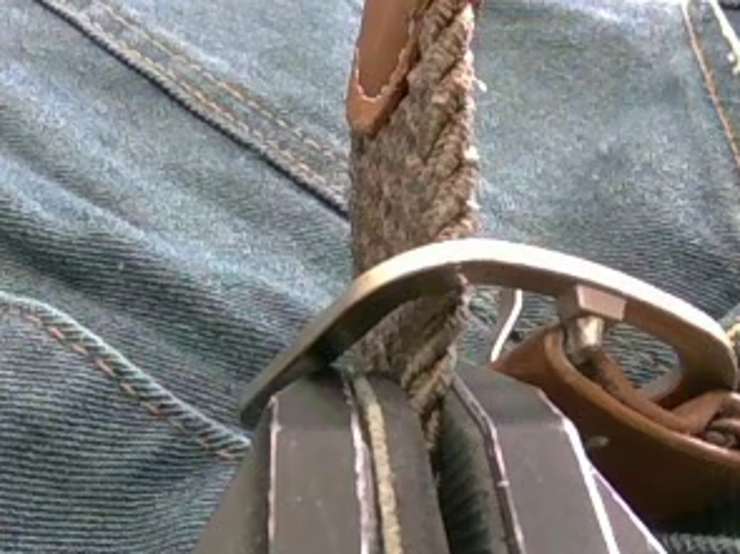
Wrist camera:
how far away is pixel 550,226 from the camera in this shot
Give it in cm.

I'd say 19.2 centimeters.

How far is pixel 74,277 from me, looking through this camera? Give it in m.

About 0.156 meters.

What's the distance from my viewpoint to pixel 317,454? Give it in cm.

It's roughly 7.0 centimeters from the lens.

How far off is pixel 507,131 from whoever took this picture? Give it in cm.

Estimated at 21.7 centimeters.

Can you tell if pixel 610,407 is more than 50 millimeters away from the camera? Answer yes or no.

Yes.

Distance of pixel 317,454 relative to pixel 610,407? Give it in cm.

I get 3.5 centimeters.

